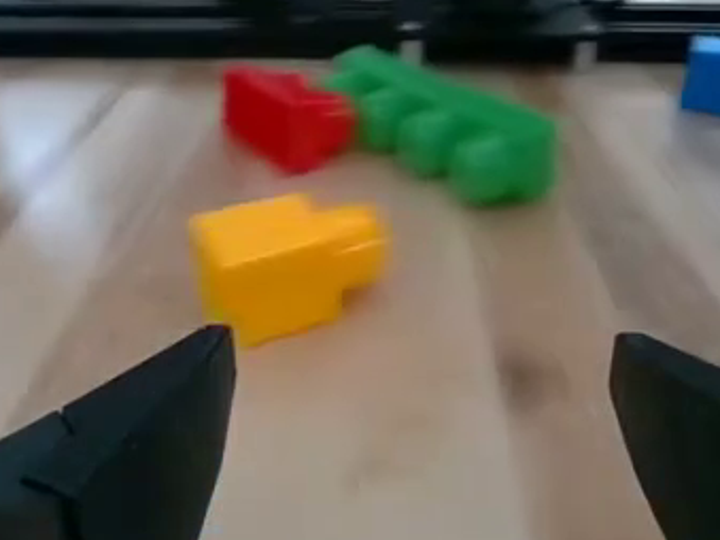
Checking the spot at pixel (192, 292) against the spot at pixel (695, 222), the farther from the camera turns out to be the spot at pixel (695, 222).
The scene depth at the spot at pixel (574, 296) is 23.2 centimeters.
Between the spot at pixel (283, 224) and the spot at pixel (211, 15), the distance is 28.8 centimeters.
In the comparison between the spot at pixel (253, 502) and the spot at pixel (211, 15), the closer to the camera is the spot at pixel (253, 502).
Comparing the spot at pixel (368, 96) and the spot at pixel (283, 224), the smaller distance from the camera belongs to the spot at pixel (283, 224).
Taking depth into account, the spot at pixel (192, 292) and the spot at pixel (253, 502) are 8.8 centimeters apart.
